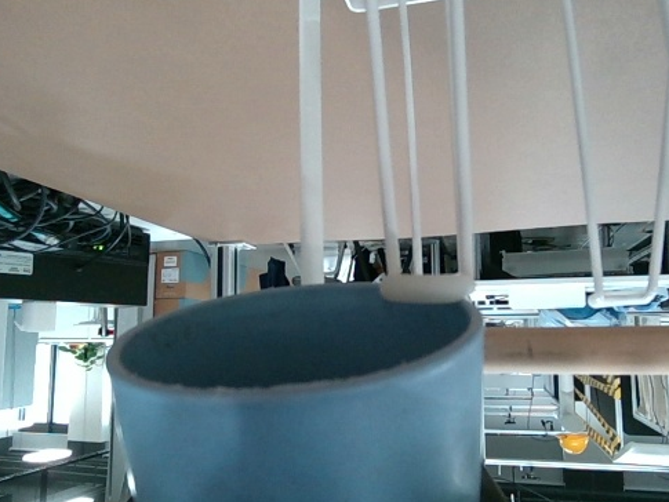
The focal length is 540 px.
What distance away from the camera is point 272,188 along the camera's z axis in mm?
597

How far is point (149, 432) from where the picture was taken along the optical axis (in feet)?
0.268

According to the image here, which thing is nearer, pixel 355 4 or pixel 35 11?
pixel 355 4

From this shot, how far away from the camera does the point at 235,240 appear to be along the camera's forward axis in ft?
2.967

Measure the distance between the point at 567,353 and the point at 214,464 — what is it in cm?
10.4

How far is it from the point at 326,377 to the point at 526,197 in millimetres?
545

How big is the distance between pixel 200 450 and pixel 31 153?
1.663ft

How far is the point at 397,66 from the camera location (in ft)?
1.098

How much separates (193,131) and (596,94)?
12.01 inches

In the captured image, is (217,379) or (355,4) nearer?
(217,379)

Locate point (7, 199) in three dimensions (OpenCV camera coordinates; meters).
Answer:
(-0.344, -0.054, 0.581)

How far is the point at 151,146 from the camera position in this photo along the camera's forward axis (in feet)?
1.567

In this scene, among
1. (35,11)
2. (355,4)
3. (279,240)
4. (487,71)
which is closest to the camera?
(355,4)

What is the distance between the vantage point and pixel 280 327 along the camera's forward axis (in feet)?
0.451

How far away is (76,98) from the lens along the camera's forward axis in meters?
0.385

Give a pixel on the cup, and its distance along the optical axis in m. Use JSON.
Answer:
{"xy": [315, 458], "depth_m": 0.075}

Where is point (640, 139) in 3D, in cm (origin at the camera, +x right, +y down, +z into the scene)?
(26.1, -9.5, 44.7)

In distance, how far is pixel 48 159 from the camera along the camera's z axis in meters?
0.516
